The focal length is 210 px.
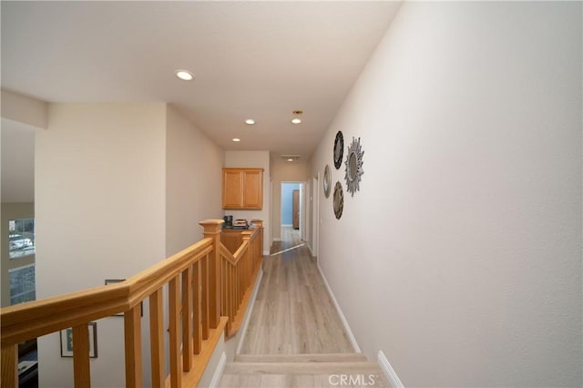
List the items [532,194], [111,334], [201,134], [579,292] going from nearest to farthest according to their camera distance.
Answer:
[579,292] → [532,194] → [111,334] → [201,134]

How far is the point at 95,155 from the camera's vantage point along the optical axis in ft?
8.31

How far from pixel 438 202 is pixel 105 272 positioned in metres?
3.45

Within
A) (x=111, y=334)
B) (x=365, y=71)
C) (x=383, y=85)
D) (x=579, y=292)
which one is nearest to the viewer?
(x=579, y=292)

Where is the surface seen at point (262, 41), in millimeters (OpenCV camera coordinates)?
(-208, -1107, 1514)

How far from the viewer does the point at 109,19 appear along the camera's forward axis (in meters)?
1.34

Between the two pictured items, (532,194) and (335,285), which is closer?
(532,194)

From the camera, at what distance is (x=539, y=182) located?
0.56 metres

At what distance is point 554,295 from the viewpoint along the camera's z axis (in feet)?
1.77

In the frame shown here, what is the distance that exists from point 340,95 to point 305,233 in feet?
17.8

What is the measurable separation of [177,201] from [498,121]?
3.13m

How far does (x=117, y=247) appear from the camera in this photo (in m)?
2.53

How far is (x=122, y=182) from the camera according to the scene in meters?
2.54

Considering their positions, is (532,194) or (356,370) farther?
(356,370)

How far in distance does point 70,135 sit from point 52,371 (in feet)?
9.35

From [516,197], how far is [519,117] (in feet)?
0.78

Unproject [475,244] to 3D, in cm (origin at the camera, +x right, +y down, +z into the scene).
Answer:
(67, 18, 76)

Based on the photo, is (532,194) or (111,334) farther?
(111,334)

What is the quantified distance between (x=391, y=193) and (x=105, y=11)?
2.13 m

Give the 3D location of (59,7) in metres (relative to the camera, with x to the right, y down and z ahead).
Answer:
(-1.40, -1.12, 1.26)

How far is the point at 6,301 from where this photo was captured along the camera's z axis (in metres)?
4.58

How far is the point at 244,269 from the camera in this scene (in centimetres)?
286

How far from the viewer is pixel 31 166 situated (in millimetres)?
3045
